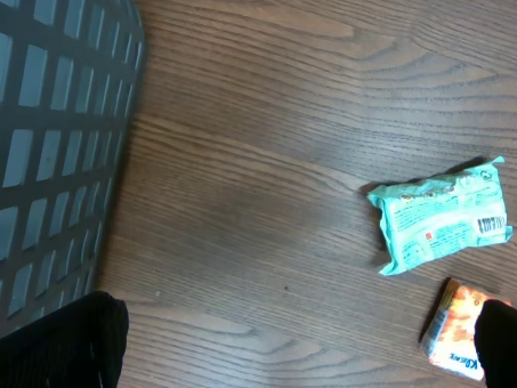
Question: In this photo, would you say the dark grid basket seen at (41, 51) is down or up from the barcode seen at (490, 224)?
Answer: up

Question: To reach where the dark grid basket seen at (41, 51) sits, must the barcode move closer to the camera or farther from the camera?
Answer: closer

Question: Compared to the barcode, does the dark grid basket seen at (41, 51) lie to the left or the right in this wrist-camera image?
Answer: left

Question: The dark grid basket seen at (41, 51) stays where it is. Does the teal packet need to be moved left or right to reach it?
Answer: left

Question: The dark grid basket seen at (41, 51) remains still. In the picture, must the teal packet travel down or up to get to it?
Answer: up

